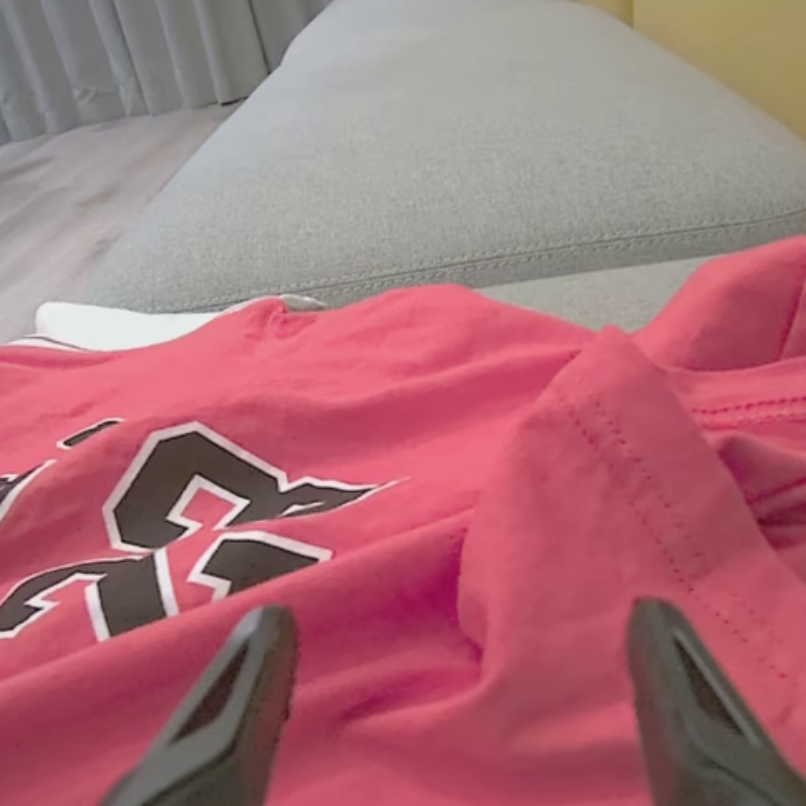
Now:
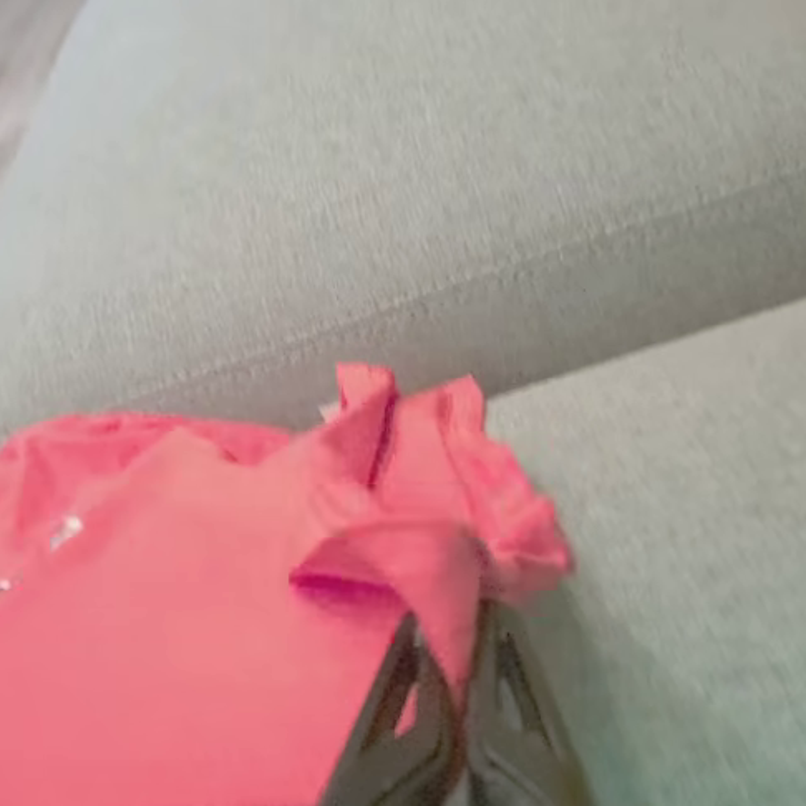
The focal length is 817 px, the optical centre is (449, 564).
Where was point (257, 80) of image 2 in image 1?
[377, 140]
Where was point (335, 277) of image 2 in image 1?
[416, 239]
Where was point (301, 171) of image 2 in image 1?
[402, 183]
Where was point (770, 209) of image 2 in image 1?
[714, 240]
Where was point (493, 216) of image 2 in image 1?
[531, 217]
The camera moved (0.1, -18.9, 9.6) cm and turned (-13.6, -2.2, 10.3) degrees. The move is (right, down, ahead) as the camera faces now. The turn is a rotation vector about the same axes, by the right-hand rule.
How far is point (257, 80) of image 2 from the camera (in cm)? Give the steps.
Same point in image 1: (377, 140)
Lens distortion: small
Corrected for the turn = (377, 140) rotated by (13.6, 2.2, -10.3) degrees = (292, -121)
Parallax in y = -121 - 80 = -201 px
Pixels from centre = -121 - 564 = -685 px
Depth = (focal length · move down - pixels from centre · move ahead) / parallax = (817 · (-18.9) - (-685) · 9.6) / (-201) = (-15441.3 - (-6576)) / (-201) = -8865.3 / (-201) = 44.1 cm
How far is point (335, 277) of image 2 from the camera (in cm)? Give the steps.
Same point in image 1: (416, 239)
Lens distortion: small
Corrected for the turn = (416, 239) rotated by (13.6, 2.2, -10.3) degrees = (361, -2)
Parallax in y = -2 - 277 = -279 px
Pixels from centre = -2 - 564 = -566 px
Depth = (focal length · move down - pixels from centre · move ahead) / parallax = (817 · (-18.9) - (-566) · 9.6) / (-279) = (-15441.3 - (-5433.6)) / (-279) = -10007.7 / (-279) = 35.9 cm
